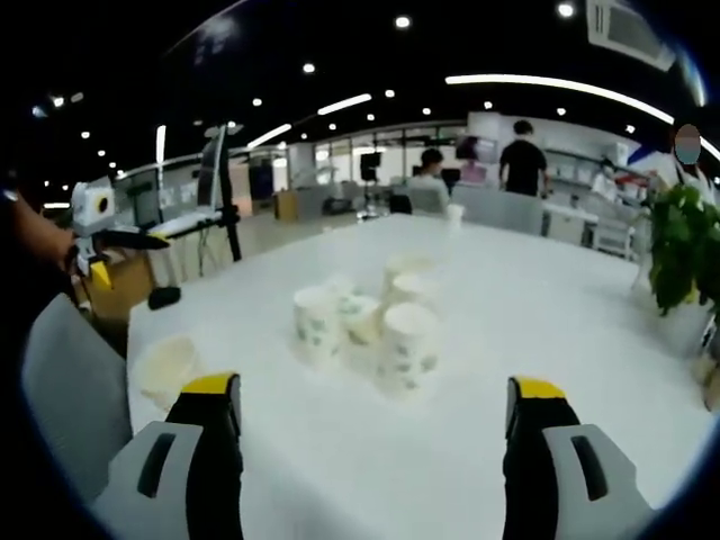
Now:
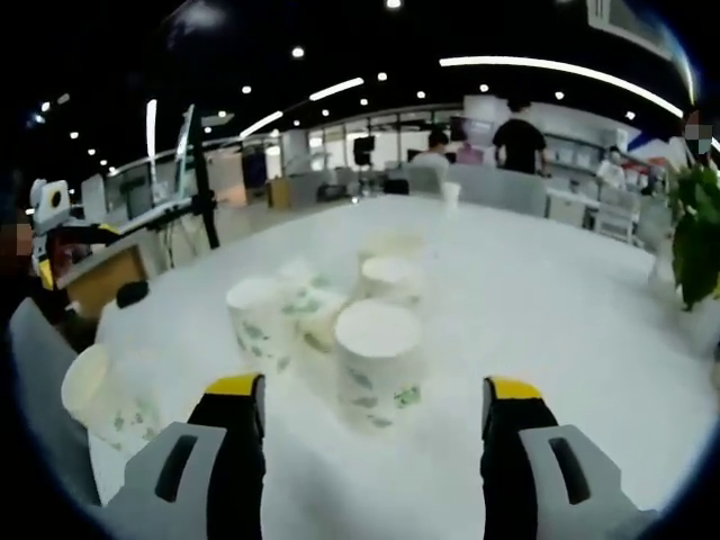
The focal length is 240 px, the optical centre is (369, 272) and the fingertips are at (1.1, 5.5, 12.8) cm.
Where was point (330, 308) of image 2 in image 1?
[367, 311]
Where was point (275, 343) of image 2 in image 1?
[330, 335]
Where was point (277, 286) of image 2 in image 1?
[330, 293]
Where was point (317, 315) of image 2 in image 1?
[358, 317]
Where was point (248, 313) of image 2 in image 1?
[311, 311]
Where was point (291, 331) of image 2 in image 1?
[340, 328]
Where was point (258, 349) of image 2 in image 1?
[318, 339]
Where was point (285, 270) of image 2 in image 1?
[331, 281]
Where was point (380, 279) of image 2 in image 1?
[410, 290]
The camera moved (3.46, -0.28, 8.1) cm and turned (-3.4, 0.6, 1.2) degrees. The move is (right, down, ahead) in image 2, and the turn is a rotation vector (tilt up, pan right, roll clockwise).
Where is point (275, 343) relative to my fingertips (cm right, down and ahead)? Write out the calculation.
Same point in image 1: (330, 335)
Lens distortion: too large to triangulate
Depth by eye ≈ 18.0 cm
Right of the camera ≈ -7.8 cm
Down from the camera ≈ 5.9 cm
From the fingertips = (right, down, depth) - fingertips = (-7.8, 5.9, 18.0) - (1.1, 5.5, 12.8) = (-8.9, 0.4, 5.2) cm
If I closed now, would that point be between the fingertips? no
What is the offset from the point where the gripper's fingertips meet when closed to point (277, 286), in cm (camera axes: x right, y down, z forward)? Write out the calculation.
Same point in image 1: (330, 293)
Lens distortion: too large to triangulate
Depth by eye ≈ 19.1 cm
Right of the camera ≈ -7.8 cm
Down from the camera ≈ 1.2 cm
From the fingertips = (right, down, depth) - fingertips = (-7.8, 1.2, 19.1) - (1.1, 5.5, 12.8) = (-8.9, -4.3, 6.3) cm
If I closed now, would that point be between the fingertips? no
